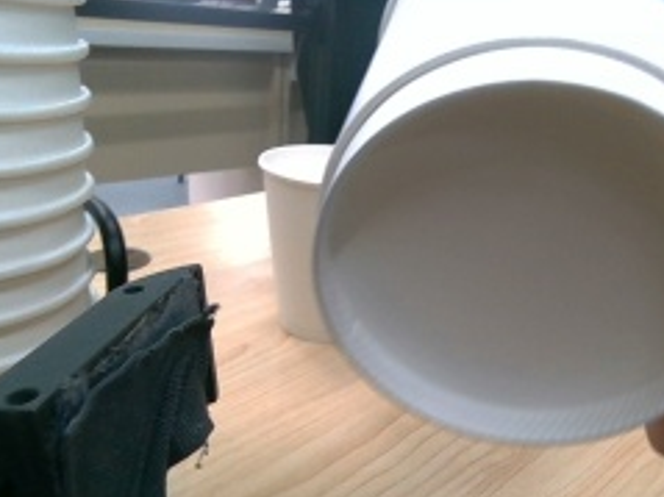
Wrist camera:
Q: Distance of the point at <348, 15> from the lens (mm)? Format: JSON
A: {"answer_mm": 1498}
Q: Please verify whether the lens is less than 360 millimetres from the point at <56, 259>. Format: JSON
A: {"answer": true}
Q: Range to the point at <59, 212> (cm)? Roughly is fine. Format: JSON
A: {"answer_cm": 19}
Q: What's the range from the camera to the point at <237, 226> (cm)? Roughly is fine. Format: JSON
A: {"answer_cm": 58}
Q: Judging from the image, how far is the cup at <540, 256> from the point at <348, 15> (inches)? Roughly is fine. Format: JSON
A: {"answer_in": 61}
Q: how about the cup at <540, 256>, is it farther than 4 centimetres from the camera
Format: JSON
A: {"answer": true}
